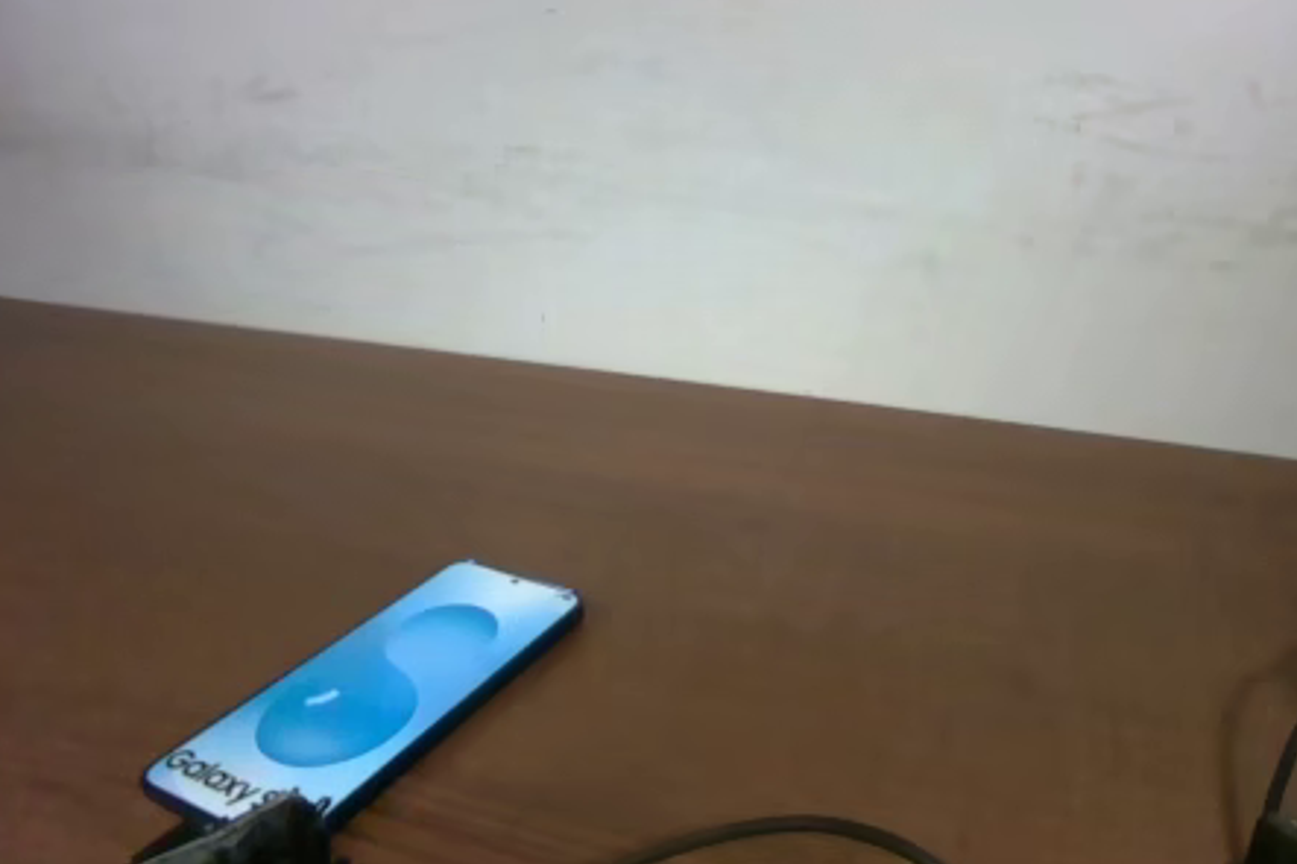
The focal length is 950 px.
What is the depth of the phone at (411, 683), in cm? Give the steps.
True span ≈ 15.7 cm
Endpoints: (205, 821), (558, 586)
Apparent span = √((558 − 205)² + (821 − 586)²) = 424 px
Distance from the camera = focal length × true span ÷ apparent span = 950 × 15.7 ÷ 424 = 35.2 cm
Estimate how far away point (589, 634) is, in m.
0.407
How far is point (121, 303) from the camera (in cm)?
75.5
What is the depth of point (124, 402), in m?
0.603
